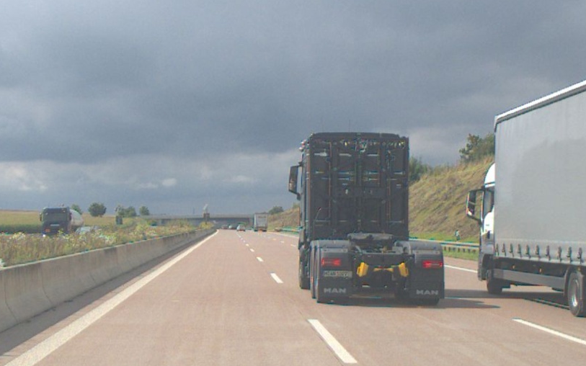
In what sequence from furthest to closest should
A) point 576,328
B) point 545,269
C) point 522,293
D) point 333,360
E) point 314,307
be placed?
point 522,293 → point 545,269 → point 314,307 → point 576,328 → point 333,360

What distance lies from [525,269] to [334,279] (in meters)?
5.54

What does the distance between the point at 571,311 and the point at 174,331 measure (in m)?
8.58

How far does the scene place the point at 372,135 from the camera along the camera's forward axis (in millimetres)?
26017

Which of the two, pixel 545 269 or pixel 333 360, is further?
pixel 545 269

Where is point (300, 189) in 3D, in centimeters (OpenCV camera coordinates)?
(18, 17, 2827)

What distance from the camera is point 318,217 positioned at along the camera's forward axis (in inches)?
1015

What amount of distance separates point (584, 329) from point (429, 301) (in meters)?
4.43

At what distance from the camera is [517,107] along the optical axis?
2477 cm

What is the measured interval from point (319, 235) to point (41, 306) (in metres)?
7.97

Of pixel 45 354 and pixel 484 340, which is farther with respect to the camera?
pixel 484 340

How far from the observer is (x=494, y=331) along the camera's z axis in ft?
57.0

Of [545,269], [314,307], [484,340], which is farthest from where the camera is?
[545,269]

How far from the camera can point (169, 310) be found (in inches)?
813

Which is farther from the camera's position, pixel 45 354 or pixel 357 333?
pixel 357 333

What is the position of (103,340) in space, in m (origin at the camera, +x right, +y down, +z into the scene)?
(-2.50, 1.98, 15.21)

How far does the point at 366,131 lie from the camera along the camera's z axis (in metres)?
26.1

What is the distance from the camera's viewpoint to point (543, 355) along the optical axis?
14137 millimetres

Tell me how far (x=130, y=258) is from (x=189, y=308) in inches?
716

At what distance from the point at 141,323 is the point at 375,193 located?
9.06 metres

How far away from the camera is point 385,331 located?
17241mm

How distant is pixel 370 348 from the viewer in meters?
14.7

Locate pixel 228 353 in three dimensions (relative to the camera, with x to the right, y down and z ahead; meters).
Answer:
(-0.77, 1.95, 13.88)
